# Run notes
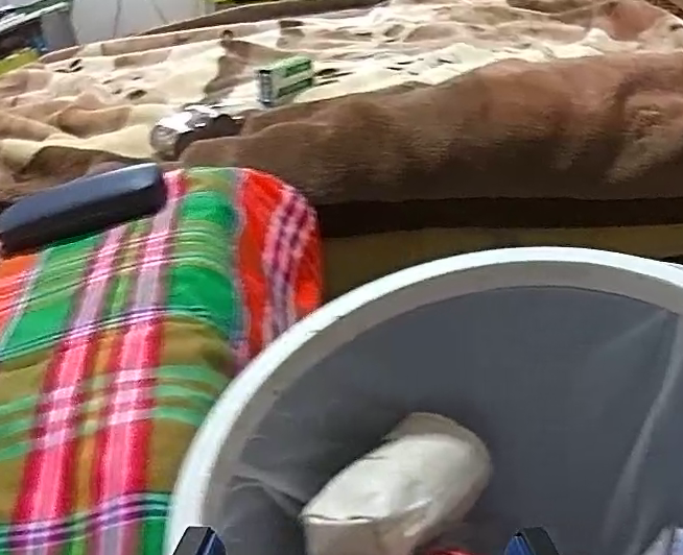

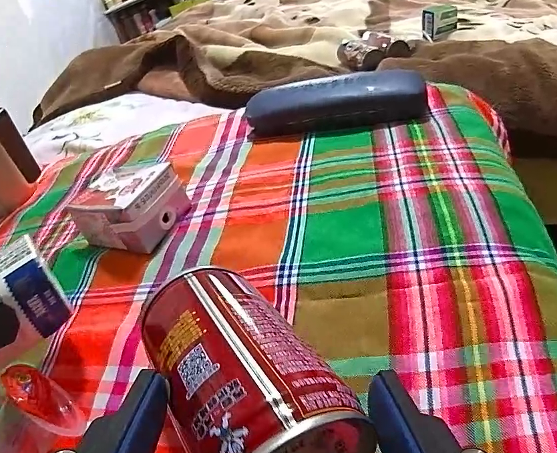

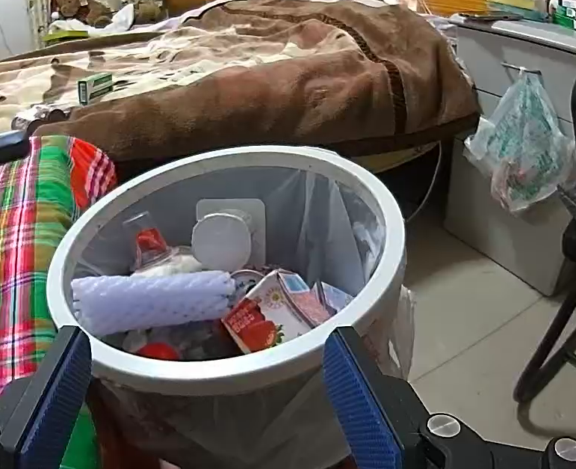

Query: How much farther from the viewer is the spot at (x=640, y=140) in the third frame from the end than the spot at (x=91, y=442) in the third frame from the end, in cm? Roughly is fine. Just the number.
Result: 46
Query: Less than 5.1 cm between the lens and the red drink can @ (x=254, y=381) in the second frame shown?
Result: no
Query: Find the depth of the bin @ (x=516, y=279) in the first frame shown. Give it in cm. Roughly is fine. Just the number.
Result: 28
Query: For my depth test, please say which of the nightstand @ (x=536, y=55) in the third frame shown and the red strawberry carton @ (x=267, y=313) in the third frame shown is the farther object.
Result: nightstand
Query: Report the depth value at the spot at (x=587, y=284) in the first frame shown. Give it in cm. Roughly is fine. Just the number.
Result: 27
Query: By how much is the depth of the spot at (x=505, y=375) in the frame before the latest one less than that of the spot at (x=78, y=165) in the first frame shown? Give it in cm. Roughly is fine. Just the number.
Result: 69
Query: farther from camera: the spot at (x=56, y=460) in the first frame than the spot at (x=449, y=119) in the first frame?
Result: no
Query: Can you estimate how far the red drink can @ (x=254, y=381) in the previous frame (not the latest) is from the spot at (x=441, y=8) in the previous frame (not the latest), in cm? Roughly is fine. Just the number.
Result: 79
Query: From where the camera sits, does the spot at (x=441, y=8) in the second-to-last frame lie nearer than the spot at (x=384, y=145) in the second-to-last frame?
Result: no
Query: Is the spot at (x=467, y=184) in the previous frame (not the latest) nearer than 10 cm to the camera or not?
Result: no
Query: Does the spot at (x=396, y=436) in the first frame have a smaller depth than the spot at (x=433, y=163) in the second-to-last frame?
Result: no
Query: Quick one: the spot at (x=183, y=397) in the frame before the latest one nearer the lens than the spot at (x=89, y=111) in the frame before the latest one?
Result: yes
